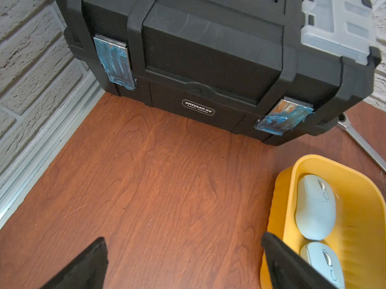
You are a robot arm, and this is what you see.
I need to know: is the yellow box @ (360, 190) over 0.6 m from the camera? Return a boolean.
false
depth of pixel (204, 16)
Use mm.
187 mm
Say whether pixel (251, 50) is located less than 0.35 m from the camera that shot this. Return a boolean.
true
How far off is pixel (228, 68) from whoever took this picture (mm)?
208 mm
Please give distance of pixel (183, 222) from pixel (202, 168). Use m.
0.097 m
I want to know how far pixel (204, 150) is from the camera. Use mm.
332 mm
